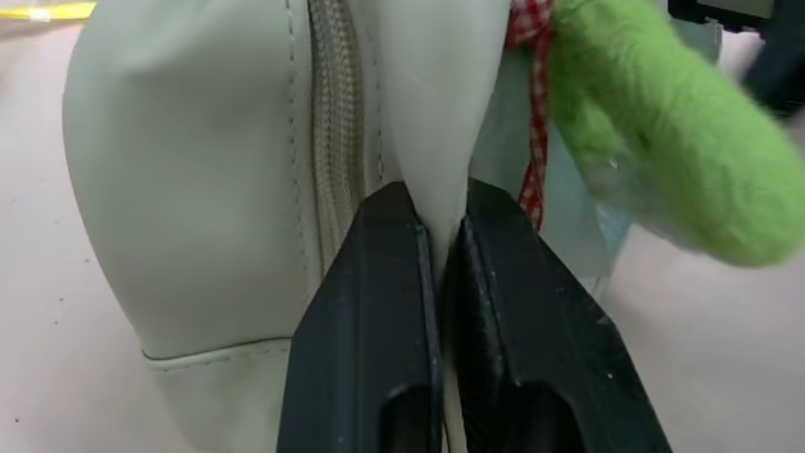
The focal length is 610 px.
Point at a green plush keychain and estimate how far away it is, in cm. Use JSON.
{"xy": [665, 136], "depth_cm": 7.9}
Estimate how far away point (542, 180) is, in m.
0.113
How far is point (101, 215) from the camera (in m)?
0.112
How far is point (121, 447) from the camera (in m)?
0.186
